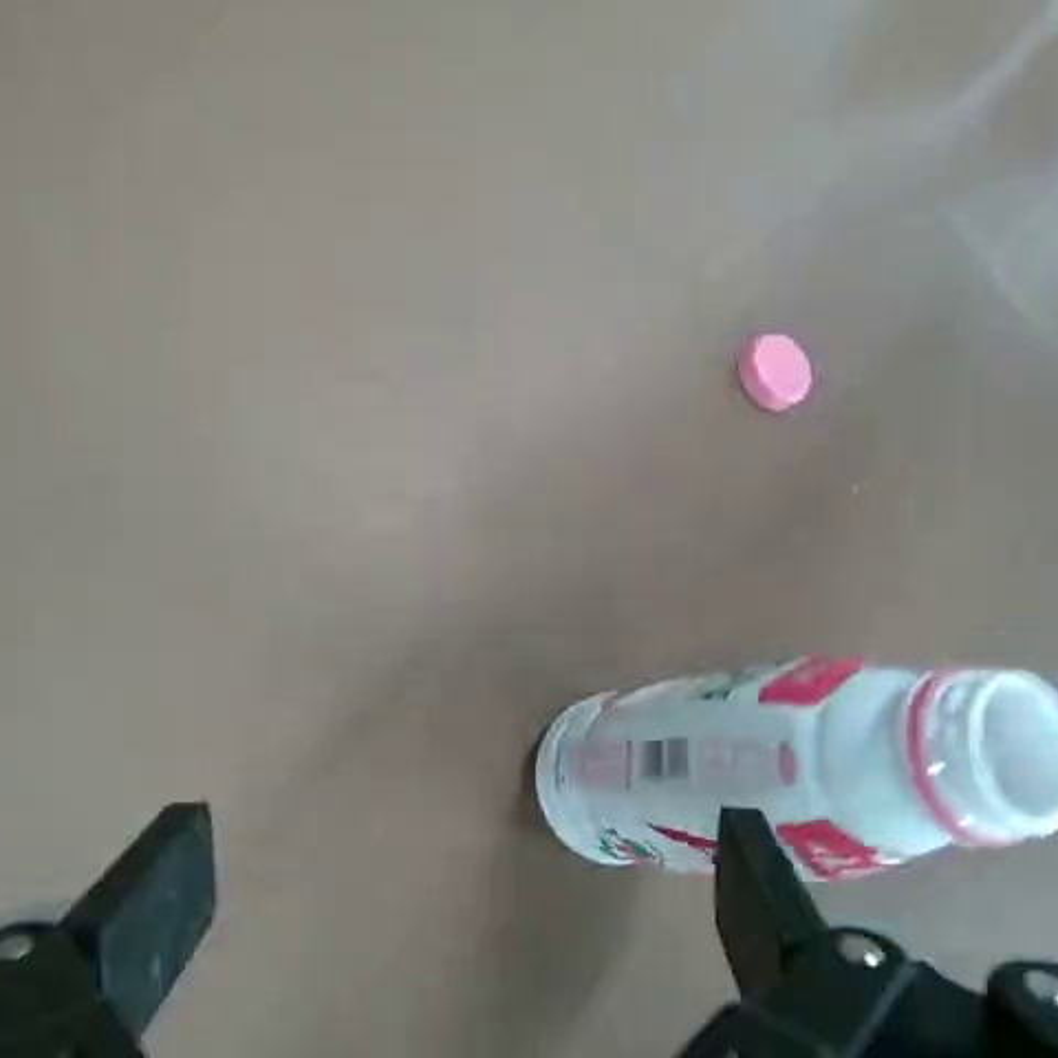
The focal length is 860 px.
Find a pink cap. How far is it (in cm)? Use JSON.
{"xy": [772, 364], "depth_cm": 45.3}
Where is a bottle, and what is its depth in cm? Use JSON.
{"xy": [871, 765], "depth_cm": 20.9}
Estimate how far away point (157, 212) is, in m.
0.347
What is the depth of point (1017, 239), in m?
0.595
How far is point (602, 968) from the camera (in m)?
0.341
